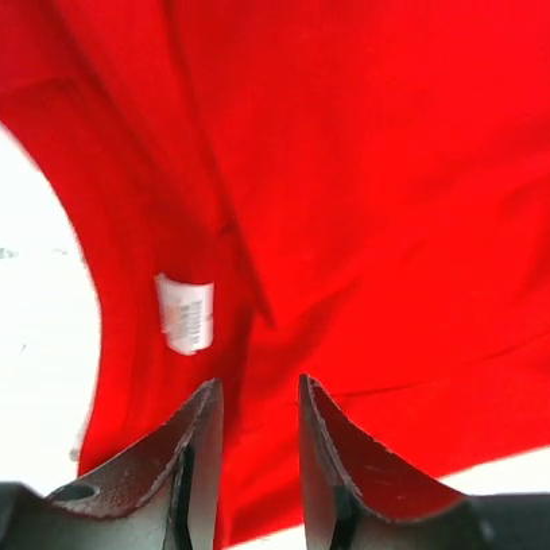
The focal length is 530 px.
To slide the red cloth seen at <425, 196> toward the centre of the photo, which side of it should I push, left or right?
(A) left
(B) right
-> (B)
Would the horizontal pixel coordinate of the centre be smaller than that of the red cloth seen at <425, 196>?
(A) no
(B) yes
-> (B)
